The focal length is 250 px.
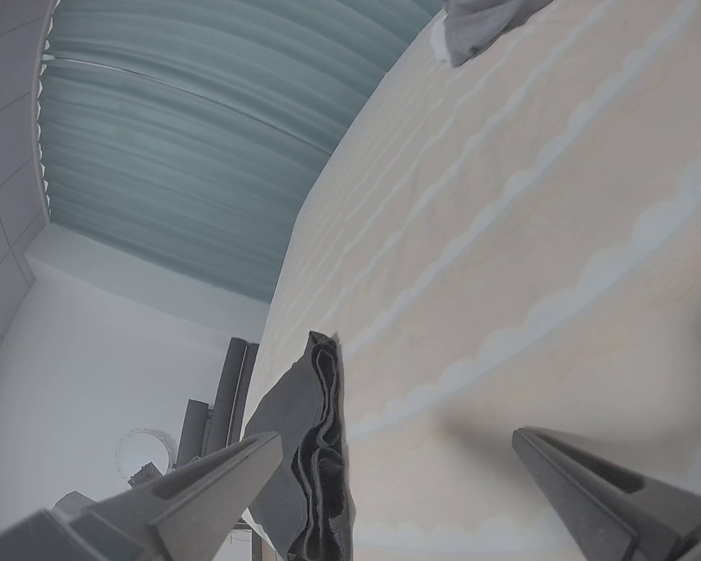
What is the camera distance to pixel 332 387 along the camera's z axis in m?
0.22

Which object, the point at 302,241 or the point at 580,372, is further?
the point at 302,241

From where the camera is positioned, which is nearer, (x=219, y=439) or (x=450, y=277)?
(x=450, y=277)

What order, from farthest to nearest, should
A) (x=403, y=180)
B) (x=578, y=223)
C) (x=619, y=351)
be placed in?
(x=403, y=180) > (x=578, y=223) > (x=619, y=351)

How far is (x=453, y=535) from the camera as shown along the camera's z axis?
0.07m

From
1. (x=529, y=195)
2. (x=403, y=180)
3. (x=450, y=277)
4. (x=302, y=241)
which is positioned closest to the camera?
(x=529, y=195)

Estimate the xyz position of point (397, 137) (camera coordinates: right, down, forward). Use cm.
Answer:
(6.5, -21.7, 35.8)

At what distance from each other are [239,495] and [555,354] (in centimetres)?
12.0

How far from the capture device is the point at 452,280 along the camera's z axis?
0.14 metres

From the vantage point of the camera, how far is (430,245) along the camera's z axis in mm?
178

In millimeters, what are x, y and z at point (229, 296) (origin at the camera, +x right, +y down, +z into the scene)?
(-1200, 140, 2443)

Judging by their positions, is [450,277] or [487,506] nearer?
[487,506]

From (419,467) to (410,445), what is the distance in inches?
0.55

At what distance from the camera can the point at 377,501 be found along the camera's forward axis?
12.1 centimetres

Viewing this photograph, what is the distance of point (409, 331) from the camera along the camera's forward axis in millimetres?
162

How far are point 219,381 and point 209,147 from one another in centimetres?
184.5

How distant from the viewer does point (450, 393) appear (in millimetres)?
113

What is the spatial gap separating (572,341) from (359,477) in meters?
0.16

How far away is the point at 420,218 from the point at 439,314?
0.10 metres

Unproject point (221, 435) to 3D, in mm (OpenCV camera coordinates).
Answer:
(-1044, 1159, 1691)

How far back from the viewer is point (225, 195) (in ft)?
5.72

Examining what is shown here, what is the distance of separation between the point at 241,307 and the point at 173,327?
0.67 metres

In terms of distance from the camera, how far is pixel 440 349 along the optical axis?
0.13m
